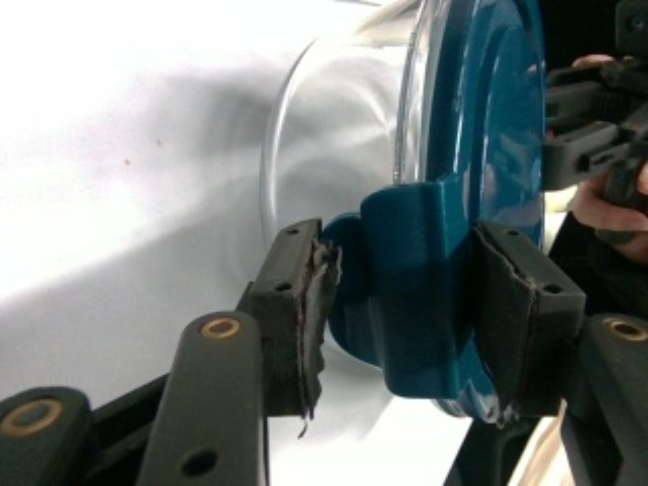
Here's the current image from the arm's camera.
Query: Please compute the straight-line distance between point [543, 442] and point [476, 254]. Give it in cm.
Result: 29.0 centimetres
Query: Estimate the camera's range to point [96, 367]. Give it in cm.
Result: 11.9 centimetres
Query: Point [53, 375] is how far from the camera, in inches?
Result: 4.4 inches
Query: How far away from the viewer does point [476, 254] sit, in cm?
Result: 9.6 centimetres
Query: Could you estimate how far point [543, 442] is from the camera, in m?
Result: 0.312 metres
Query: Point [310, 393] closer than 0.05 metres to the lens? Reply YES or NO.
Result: NO
